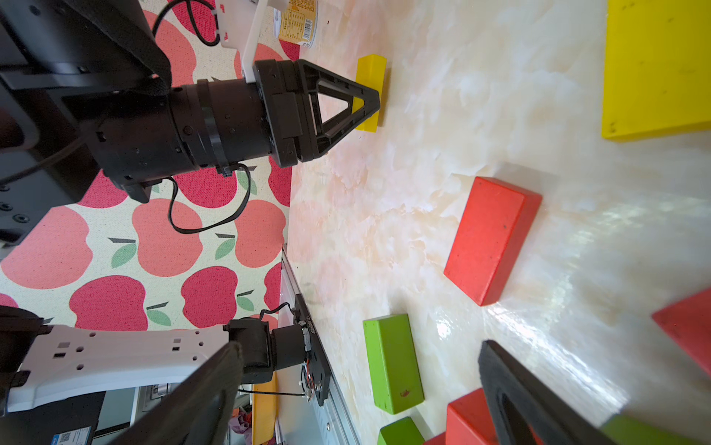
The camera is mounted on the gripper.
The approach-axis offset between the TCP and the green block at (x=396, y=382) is 5.2cm.
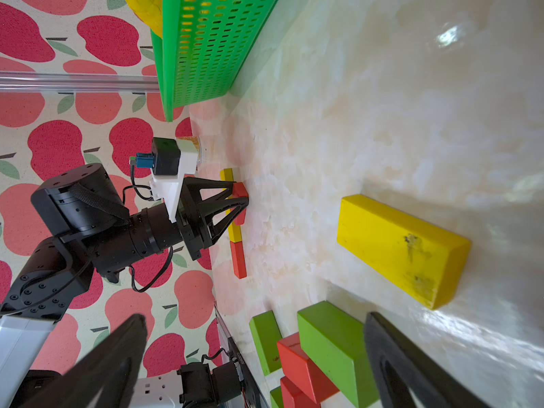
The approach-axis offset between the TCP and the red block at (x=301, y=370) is 4.8cm.
